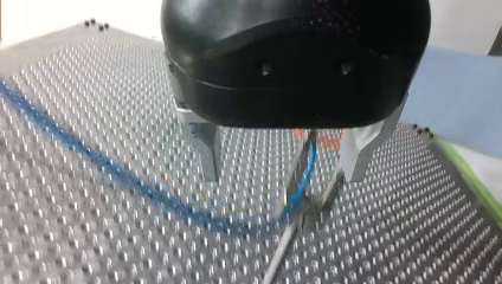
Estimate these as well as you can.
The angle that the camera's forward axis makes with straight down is 63 degrees.
